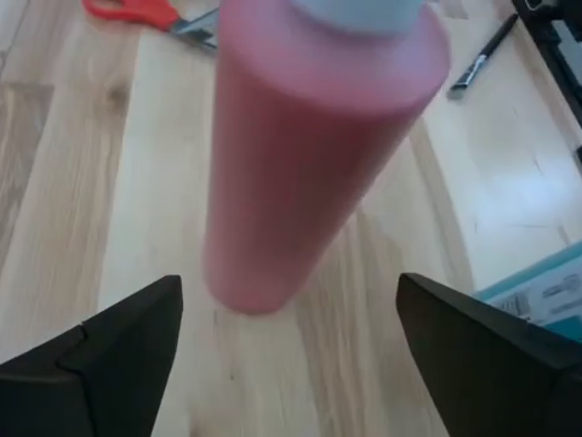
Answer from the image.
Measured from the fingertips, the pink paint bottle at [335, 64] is 6.1 cm away.
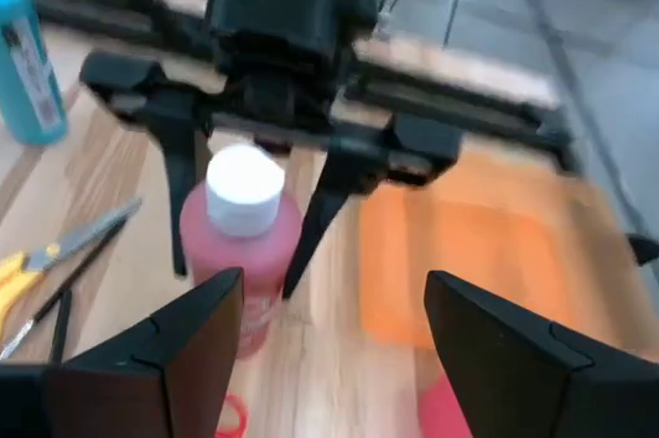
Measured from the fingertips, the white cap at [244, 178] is 4.9 cm away.
